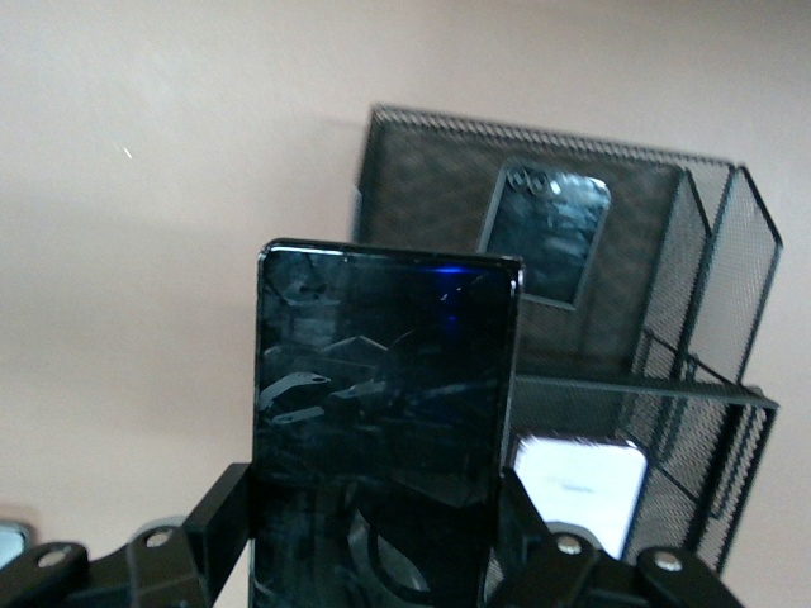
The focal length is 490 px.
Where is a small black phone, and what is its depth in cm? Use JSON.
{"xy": [387, 345], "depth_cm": 13.0}
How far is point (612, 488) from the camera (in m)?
0.291
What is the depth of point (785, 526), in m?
0.473
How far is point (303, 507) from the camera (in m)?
0.138
